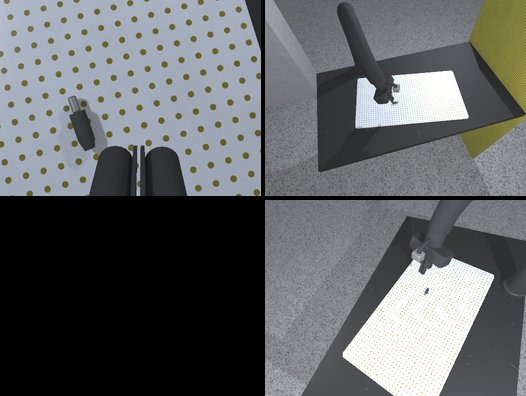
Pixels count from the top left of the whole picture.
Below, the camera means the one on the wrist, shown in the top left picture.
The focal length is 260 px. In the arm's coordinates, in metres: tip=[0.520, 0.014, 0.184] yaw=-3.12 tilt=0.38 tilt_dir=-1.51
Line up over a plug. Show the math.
Plug: at (81, 125)
Where the gripper would land: (141, 127)
Offset right in the image ~ -0.038 m
Offset up in the image ~ 0.003 m
Image right, in the arm's axes = (cos(yaw), sin(yaw)) = (cos(-3.12), sin(-3.12)) = (-1.000, -0.022)
Image up, in the arm's axes = (-sin(yaw), cos(yaw)) = (0.022, -1.000)
Move = offset right * image right + offset up * image up = -0.038 * (-1.000, -0.022) + 0.003 * (0.022, -1.000) = (0.038, -0.002) m
New position = tip + move = (0.520, 0.014) + (0.038, -0.002) = (0.558, 0.012) m
Length of the move = sqrt(0.038**2 + (-0.002)**2) = 0.038 m
Already lined up (within 0.02 m)? 0.038 >= 0.02, so no
